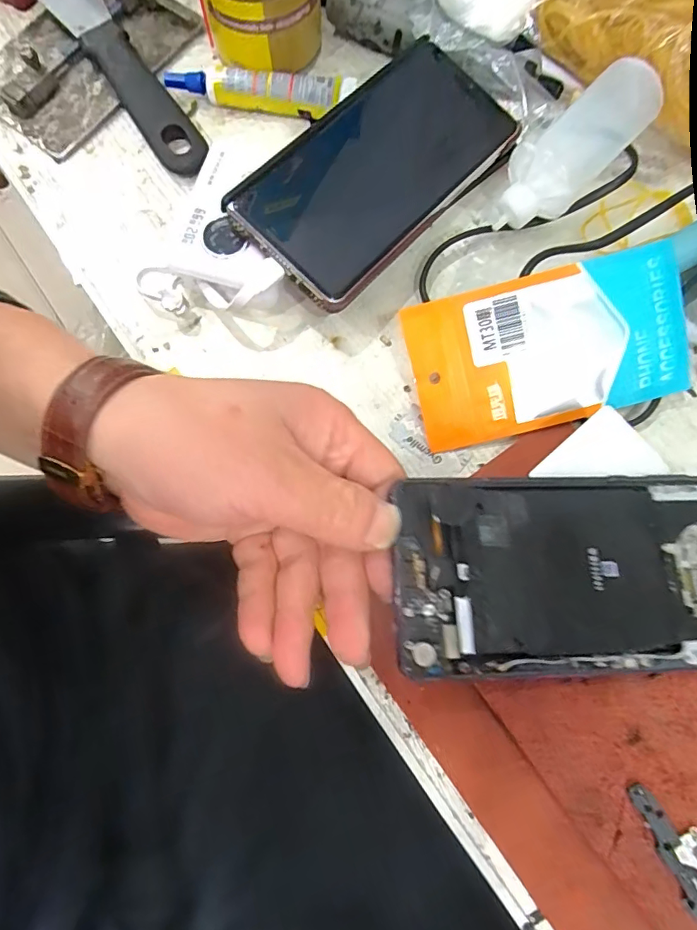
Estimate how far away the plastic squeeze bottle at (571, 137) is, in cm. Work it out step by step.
Edges: (494, 224), (659, 75)
Actual size ≈ 11.2 cm
Apparent size = √((659 − 494)² + (224 − 75)²) = 222 px
Focal length ≈ 500 px
Distance from the camera = focal length × actual size ÷ apparent size = 500 × 11.2 ÷ 222 = 25.2 cm
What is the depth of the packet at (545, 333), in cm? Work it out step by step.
Edges: (414, 384), (684, 312)
Actual size ≈ 13.2 cm
Apparent size = √((684 − 414)² + (384 − 312)²) = 279 px
Distance from the camera = focal length × actual size ÷ apparent size = 500 × 13.2 ÷ 279 = 23.7 cm
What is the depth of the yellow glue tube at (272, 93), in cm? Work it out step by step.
Edges: (161, 79), (351, 93)
Actual size ≈ 11.1 cm
Apparent size = √((351 − 161)² + (93 − 79)²) = 191 px
Distance from the camera = focal length × actual size ÷ apparent size = 500 × 11.1 ÷ 191 = 29.1 cm
